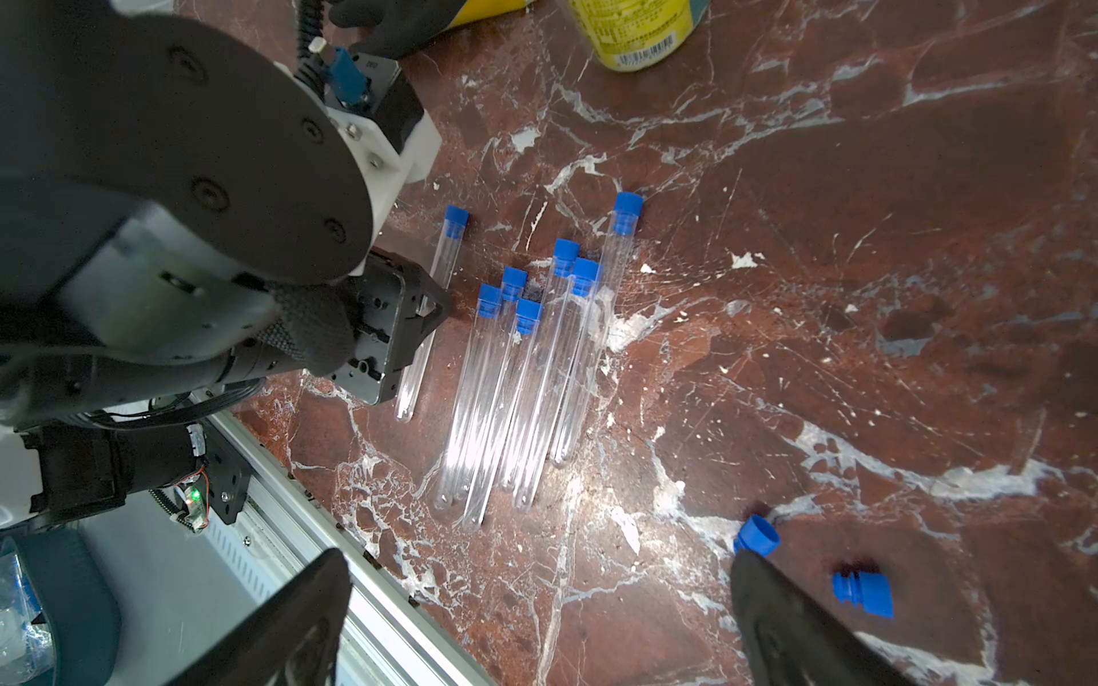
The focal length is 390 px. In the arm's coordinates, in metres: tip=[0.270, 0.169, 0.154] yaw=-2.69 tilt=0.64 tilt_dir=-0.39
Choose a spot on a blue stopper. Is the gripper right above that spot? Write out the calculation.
Blue stopper: pixel (863, 589)
Going straight down, the gripper lands at: (650, 437)
Offset right in the picture ≈ 0.097 m
Offset up in the picture ≈ -0.052 m
Picture right, in the arm's axes = (cos(yaw), sin(yaw)) = (cos(-2.69), sin(-2.69)) = (-0.900, -0.436)
Picture up, in the arm's axes = (-sin(yaw), cos(yaw)) = (0.436, -0.900)
Move = offset right × picture right + offset up × picture up = 0.097 × (-0.900, -0.436) + (-0.052) × (0.436, -0.900) = (-0.110, 0.005) m
New position = tip + move = (0.270, 0.169) + (-0.110, 0.005) = (0.160, 0.174) m
Distance to move = √((-0.110)² + 0.005²) = 0.110 m
Lined up (within 0.02 m)? 0.110 ≥ 0.02, so no
